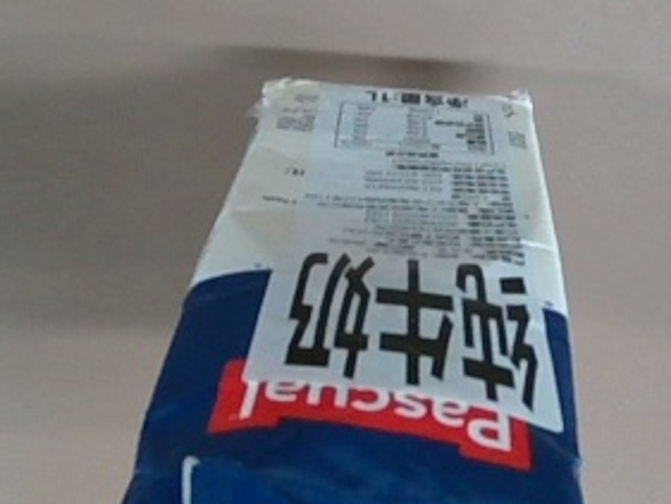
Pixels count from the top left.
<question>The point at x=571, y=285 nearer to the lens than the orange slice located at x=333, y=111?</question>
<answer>Not in the image</answer>
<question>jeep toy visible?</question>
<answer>Nope</answer>
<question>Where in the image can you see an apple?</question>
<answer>Can't see any apple</answer>
<question>Quick check: how far is the point at x=256, y=228 from the point at x=665, y=240? Round it. Say it as you would aloud.</question>
<answer>Twenty centimetres</answer>
<question>I need the actual distance from the point at x=536, y=481 to the milk located at x=383, y=452, not the on-screen one. Round it. Say it as you would aloud.</question>
<answer>Two centimetres</answer>
<question>Report the depth value at the point at x=421, y=273. Round it. Say it as you would aloud.</question>
<answer>Seventeen centimetres</answer>
